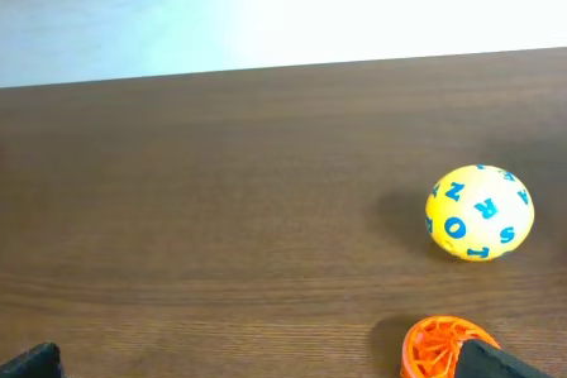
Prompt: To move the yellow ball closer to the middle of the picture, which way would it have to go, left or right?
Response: Left.

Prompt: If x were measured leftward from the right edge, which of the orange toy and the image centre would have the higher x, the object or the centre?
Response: The centre.

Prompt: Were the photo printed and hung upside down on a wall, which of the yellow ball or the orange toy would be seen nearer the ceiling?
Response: The orange toy.

